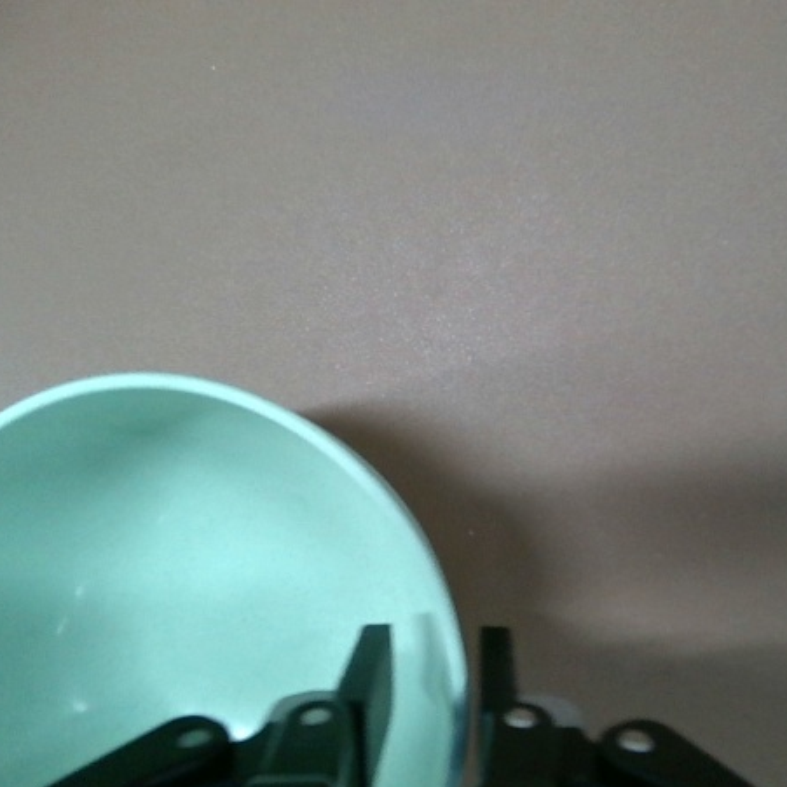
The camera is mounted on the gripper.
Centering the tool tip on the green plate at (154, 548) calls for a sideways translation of 8 cm left.
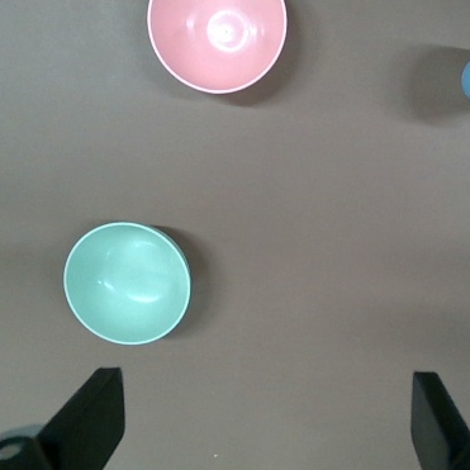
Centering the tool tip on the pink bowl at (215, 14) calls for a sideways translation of 8 cm left.
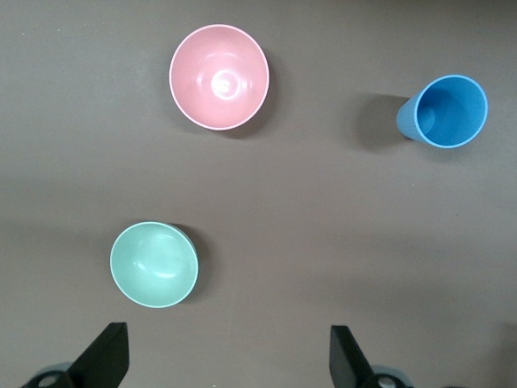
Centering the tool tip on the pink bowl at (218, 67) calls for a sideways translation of 4 cm left.
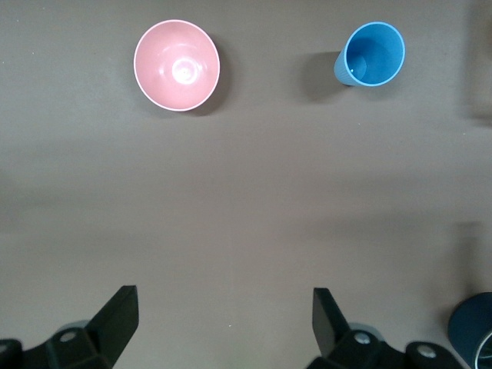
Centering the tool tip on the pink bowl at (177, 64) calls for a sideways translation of 11 cm left.
